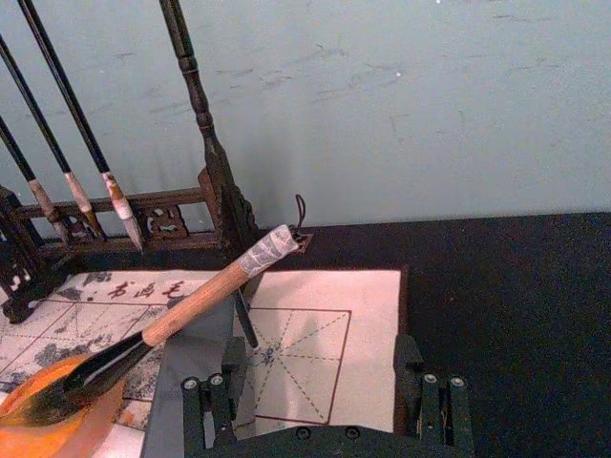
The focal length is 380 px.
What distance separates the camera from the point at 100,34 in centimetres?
38.7

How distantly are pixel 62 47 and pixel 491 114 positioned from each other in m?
0.446

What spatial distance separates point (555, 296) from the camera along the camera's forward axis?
0.279 metres

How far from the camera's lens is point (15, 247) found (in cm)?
38.5

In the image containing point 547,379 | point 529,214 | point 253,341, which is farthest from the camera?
point 529,214

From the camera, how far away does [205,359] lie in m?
0.210

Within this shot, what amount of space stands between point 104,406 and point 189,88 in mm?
228

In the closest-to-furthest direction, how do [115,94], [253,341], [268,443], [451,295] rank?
[268,443] → [253,341] → [451,295] → [115,94]

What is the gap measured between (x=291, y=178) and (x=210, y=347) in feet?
0.805

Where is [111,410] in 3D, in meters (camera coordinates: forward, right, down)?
(0.253, -0.131, 0.123)

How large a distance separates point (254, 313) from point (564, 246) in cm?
27.6

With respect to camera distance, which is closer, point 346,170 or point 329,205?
point 346,170

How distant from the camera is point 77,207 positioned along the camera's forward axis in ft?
1.155

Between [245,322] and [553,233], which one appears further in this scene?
[553,233]

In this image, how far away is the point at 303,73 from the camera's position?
36.0 cm

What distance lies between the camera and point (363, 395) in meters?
0.239

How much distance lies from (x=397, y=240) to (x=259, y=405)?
0.690ft

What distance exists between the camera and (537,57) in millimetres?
308

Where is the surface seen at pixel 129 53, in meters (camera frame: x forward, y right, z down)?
(0.390, -0.182, -0.184)

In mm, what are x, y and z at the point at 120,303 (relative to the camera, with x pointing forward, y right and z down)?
(381, -186, 76)

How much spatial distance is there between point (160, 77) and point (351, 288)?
295mm

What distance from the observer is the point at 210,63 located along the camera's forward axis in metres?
0.376

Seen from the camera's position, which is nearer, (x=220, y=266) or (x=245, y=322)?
(x=245, y=322)
